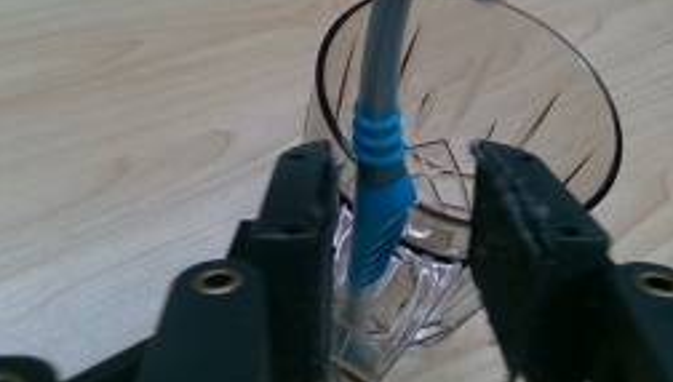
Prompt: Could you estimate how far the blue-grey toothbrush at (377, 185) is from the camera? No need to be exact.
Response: 8 cm

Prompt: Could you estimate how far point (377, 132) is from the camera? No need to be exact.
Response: 8 cm

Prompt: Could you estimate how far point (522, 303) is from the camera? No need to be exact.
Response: 8 cm

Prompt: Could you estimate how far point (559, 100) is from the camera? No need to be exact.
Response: 16 cm

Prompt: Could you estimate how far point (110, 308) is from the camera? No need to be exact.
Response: 20 cm

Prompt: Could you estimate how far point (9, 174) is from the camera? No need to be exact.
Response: 22 cm

